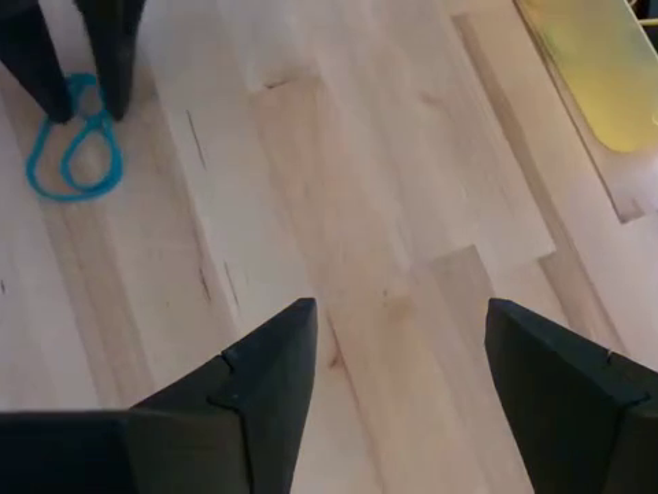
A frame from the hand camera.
As the gripper's camera sees it, which way, up or down, to aim at the translucent yellow plastic bin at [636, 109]? Answer in a sentence.
To line up on the translucent yellow plastic bin, the camera view shows the gripper should go up.

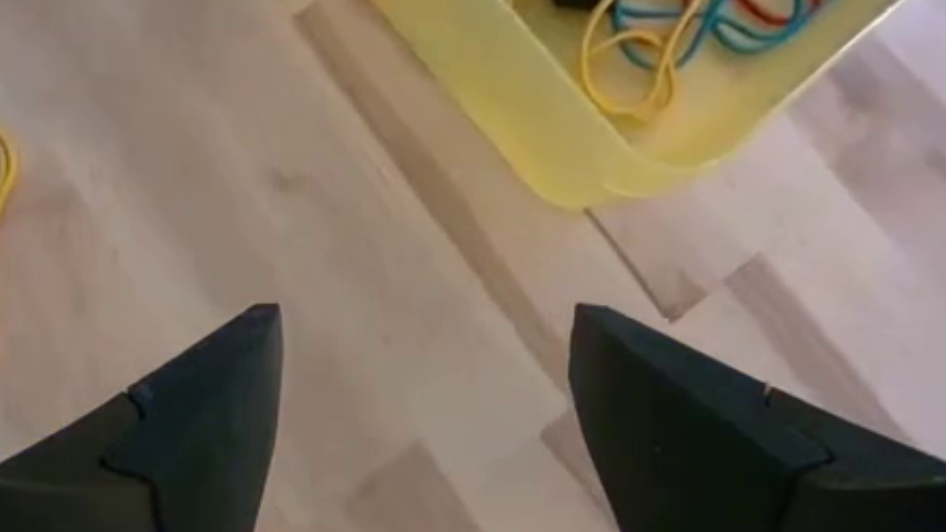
As the gripper's camera sees it, which way, up or down, to aim at the translucent yellow plastic bin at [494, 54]? Answer in a sentence.
To line up on the translucent yellow plastic bin, the camera view shows the gripper should go up.

